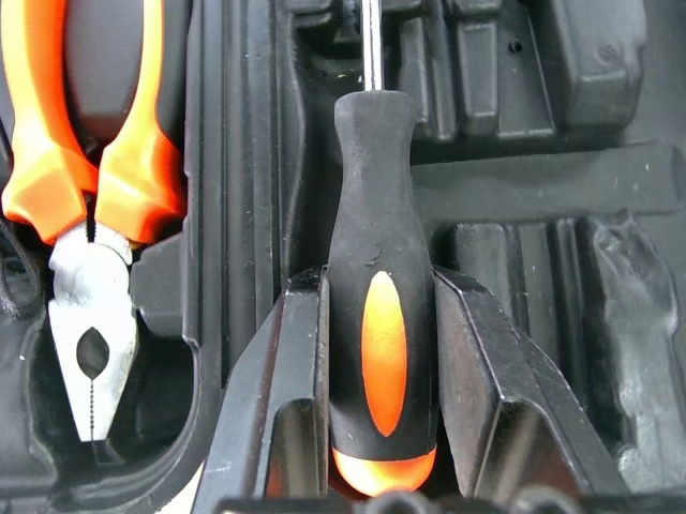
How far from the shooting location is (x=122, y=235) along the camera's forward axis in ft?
0.332

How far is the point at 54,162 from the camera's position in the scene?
100 mm

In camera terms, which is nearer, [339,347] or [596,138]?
[339,347]

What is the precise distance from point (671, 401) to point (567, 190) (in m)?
0.052

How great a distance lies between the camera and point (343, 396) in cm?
7.7

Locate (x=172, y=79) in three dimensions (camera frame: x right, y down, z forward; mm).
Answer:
(-41, -44, 103)

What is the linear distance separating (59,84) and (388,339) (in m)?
0.105

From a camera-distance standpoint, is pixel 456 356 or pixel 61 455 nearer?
pixel 456 356

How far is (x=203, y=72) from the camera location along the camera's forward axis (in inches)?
3.87

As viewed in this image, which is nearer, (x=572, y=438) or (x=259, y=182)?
(x=572, y=438)

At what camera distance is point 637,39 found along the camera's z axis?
9.2 centimetres

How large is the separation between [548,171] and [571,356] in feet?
0.152

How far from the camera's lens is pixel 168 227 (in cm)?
10.4

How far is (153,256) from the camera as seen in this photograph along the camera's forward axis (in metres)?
0.099

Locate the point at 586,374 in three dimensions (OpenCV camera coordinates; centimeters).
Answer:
(5.5, 2.6, 9.3)

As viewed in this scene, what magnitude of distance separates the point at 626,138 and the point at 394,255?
0.075m

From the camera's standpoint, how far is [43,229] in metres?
0.101
